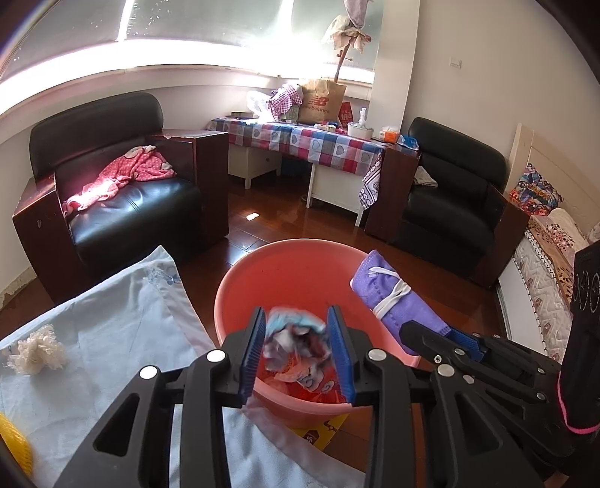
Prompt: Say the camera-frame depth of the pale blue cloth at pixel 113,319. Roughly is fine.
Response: about 20 centimetres

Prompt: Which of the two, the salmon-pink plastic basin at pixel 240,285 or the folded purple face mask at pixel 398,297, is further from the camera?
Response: the salmon-pink plastic basin

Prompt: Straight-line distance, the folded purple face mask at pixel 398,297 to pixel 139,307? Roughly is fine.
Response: about 27 centimetres

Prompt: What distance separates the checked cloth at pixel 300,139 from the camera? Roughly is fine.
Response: about 126 centimetres

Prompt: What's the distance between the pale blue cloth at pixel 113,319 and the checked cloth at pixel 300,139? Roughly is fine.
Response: about 133 centimetres

